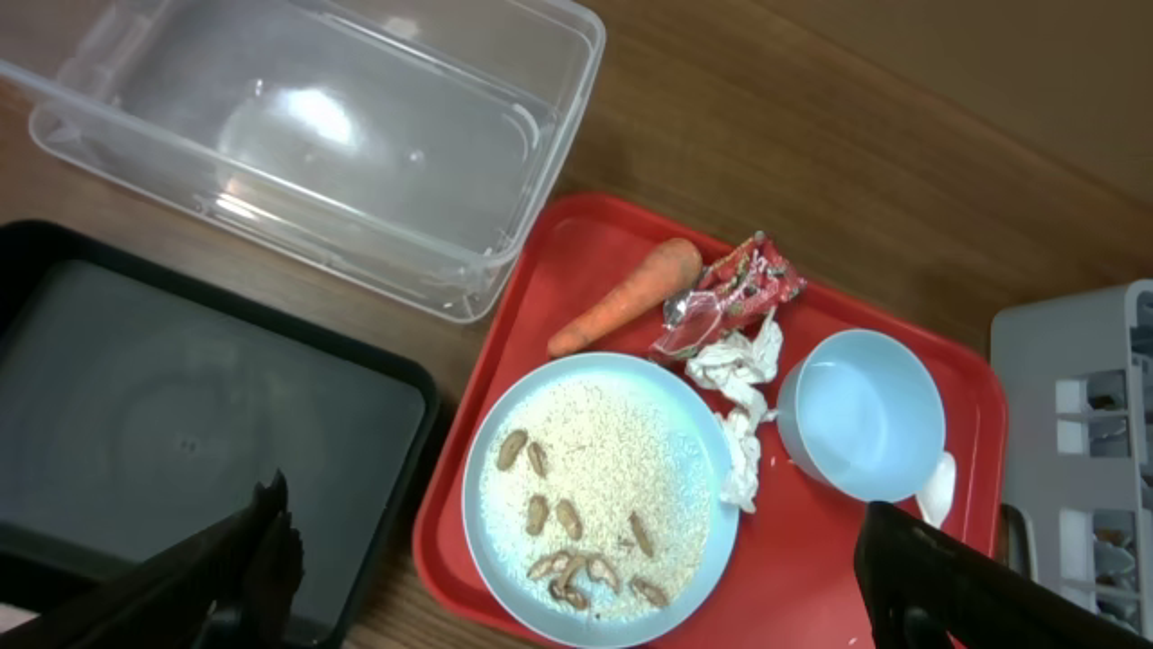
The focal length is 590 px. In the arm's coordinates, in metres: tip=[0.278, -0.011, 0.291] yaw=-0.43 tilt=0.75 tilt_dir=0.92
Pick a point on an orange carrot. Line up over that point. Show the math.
Orange carrot: at (667, 273)
Where the gripper would land: (480, 498)
Offset right in the picture ≈ 0.121 m
Offset up in the picture ≈ 0.153 m
Picture right, in the arm's axes = (cos(yaw), sin(yaw)) = (cos(-0.43), sin(-0.43)) = (0.909, -0.417)
Picture up, in the arm's axes = (-sin(yaw), cos(yaw)) = (0.417, 0.909)
Move = offset right × picture right + offset up × picture up = 0.121 × (0.909, -0.417) + 0.153 × (0.417, 0.909) = (0.174, 0.089) m
Target = tip + move = (0.278, -0.011) + (0.174, 0.089) = (0.452, 0.078) m
Distance to move = √(0.174² + 0.089²) = 0.195 m
Already lined up (within 0.02 m)? 0.195 ≥ 0.02, so no
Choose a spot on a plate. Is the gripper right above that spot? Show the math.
Plate: at (606, 370)
Where the gripper would land: (480, 498)
Offset right in the picture ≈ 0.081 m
Offset up in the picture ≈ 0.085 m
Picture right, in the arm's axes = (cos(yaw), sin(yaw)) = (cos(-0.43), sin(-0.43)) = (0.909, -0.417)
Picture up, in the arm's axes = (-sin(yaw), cos(yaw)) = (0.417, 0.909)
Move = offset right × picture right + offset up × picture up = 0.081 × (0.909, -0.417) + 0.085 × (0.417, 0.909) = (0.109, 0.043) m
Target = tip + move = (0.278, -0.011) + (0.109, 0.043) = (0.387, 0.032) m
Distance to move = √(0.109² + 0.043²) = 0.117 m
Lined up (within 0.02 m)? 0.117 ≥ 0.02, so no
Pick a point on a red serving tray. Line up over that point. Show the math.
Red serving tray: at (782, 603)
Where the gripper would land: (480, 498)
Offset right in the picture ≈ 0.212 m
Offset up in the picture ≈ -0.069 m
Picture right, in the arm's axes = (cos(yaw), sin(yaw)) = (cos(-0.43), sin(-0.43)) = (0.909, -0.417)
Picture up, in the arm's axes = (-sin(yaw), cos(yaw)) = (0.417, 0.909)
Move = offset right × picture right + offset up × picture up = 0.212 × (0.909, -0.417) + (-0.069) × (0.417, 0.909) = (0.164, -0.151) m
Target = tip + move = (0.278, -0.011) + (0.164, -0.151) = (0.442, -0.162) m
Distance to move = √(0.164² + (-0.151)²) = 0.223 m
Already lined up (within 0.02 m)? 0.223 ≥ 0.02, so no
